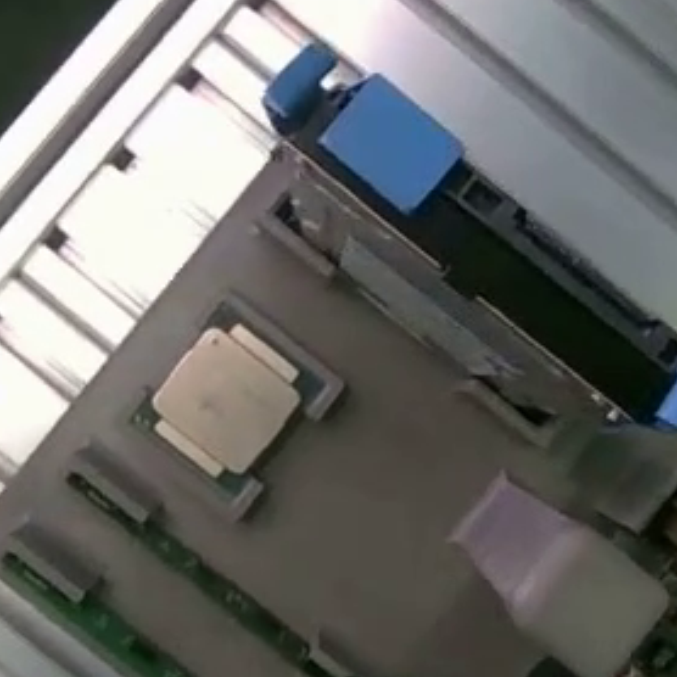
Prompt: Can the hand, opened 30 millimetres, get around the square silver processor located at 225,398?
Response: Nope.

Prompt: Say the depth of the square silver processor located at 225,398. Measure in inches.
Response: It's roughly 13.5 inches from the lens.

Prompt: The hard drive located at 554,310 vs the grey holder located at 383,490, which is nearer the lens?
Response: Looks like the hard drive.

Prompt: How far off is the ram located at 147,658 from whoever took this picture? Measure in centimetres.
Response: 33.9 centimetres.

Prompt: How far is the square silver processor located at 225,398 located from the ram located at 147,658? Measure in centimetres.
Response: I'd say 9.6 centimetres.

